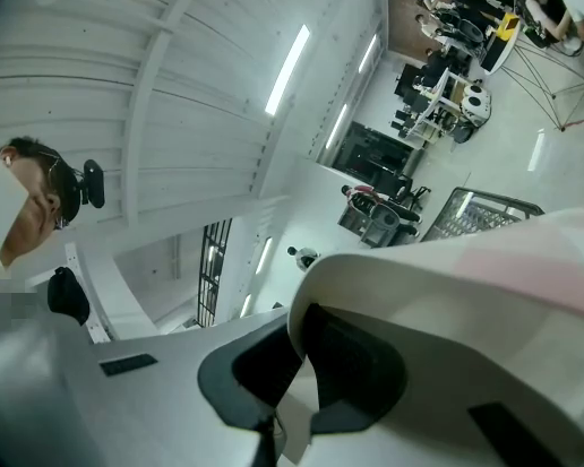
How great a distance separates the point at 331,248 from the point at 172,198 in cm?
319.2

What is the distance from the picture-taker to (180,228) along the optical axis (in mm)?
1758

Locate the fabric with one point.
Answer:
[533,294]

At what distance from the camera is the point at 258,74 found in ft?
5.234

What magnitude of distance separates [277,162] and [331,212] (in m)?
1.546

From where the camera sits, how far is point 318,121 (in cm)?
349.2

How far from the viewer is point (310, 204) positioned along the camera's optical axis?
381.3cm

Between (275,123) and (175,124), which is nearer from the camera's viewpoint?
(175,124)

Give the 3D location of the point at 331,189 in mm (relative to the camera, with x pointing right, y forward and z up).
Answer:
(841, 3561, 957)

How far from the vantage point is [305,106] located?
2.766 m

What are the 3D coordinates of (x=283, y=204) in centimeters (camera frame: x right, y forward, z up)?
(-20.9, 407.1, 70.6)

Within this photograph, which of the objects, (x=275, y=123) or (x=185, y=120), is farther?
(x=275, y=123)

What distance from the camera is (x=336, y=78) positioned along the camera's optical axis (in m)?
2.899

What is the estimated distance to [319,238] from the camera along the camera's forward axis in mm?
3917

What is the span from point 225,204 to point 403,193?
318.2cm

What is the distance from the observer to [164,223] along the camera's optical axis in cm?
166.0

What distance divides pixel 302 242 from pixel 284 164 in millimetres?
1859

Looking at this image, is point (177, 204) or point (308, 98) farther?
point (308, 98)
